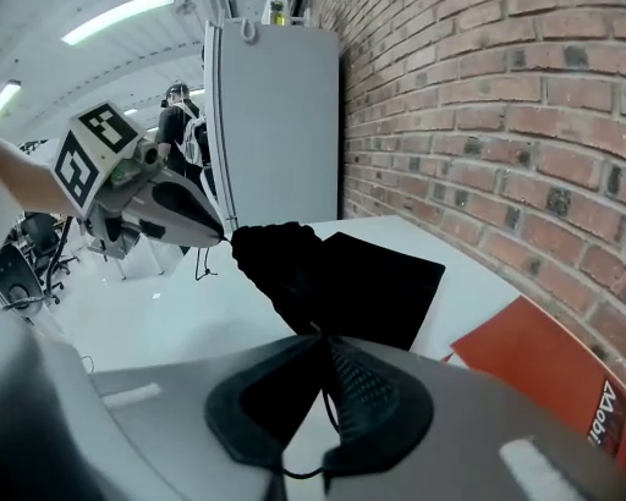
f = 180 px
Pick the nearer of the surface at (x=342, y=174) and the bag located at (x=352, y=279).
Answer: the bag located at (x=352, y=279)
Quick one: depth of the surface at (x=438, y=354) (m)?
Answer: around 0.162 meters
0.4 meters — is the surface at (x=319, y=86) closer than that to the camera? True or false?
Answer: false
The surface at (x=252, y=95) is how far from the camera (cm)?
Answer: around 57.4 centimeters
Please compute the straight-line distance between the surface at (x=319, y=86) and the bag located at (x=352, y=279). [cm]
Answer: around 80.1 centimeters
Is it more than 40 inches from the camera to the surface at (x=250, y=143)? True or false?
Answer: false
